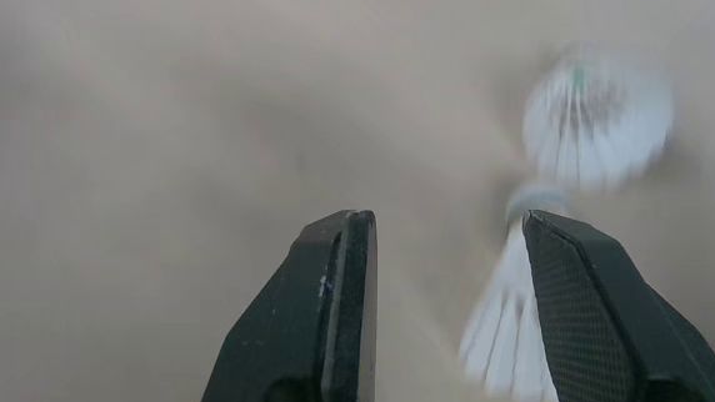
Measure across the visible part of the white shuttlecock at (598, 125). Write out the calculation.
Physical span ≈ 6.4 cm
Edge pixels: (530, 96), (661, 152)
Span in the image = √((661 − 530)² + (152 − 96)²) = 142 px
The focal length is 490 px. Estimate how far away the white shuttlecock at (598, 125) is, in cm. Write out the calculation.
Distance = focal length × physical span / span in the image = 490 × 6.4 / 142 = 22.1 cm
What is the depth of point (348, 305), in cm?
6.7
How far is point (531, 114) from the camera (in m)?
0.221
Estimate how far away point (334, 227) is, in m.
0.083
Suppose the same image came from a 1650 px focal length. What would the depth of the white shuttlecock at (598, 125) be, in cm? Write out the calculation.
Distance = focal length × physical span / span in the image = 1650 × 6.4 / 142 = 74.4 cm
